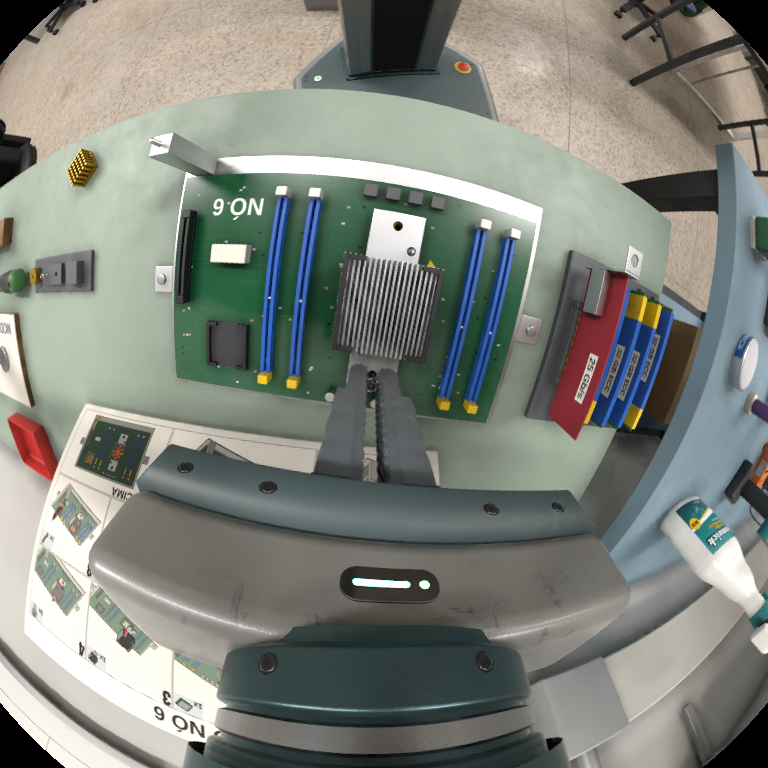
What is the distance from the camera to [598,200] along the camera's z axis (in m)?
0.19

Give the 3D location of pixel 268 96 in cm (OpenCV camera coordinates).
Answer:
(-9.4, -23.5, 15.2)

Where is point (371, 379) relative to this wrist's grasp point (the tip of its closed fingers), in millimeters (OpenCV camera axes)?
(0, -2, -4)

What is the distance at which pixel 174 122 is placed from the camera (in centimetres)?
14.8

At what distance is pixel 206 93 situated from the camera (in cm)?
62.8

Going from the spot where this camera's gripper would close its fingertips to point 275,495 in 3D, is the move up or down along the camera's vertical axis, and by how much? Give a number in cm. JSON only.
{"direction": "down", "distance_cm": 2.8}

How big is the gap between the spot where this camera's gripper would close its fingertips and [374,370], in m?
0.02

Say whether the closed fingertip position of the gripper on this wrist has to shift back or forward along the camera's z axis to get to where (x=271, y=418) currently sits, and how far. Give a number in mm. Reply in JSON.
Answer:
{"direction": "forward", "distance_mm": 51}

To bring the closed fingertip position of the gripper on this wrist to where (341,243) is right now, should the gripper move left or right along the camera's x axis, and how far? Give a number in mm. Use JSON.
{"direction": "left", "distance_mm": 22}

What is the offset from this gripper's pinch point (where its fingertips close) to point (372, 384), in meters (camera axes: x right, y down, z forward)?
(0.001, 0.001, -0.003)

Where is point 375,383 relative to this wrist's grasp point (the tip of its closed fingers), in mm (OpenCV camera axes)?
(3, 0, -5)

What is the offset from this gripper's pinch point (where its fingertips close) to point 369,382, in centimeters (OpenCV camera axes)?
(-0.1, 0.0, -0.5)

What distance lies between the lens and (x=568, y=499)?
79 mm

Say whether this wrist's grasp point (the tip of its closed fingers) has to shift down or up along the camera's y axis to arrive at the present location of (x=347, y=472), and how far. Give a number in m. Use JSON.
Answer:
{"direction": "down", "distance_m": 0.030}

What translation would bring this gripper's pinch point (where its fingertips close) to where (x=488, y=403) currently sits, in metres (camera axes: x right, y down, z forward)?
(0.099, 0.018, 0.041)

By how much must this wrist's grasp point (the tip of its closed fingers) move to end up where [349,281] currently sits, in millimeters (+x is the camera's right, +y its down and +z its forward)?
(-13, -64, -26)

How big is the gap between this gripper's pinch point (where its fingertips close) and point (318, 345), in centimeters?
5.3
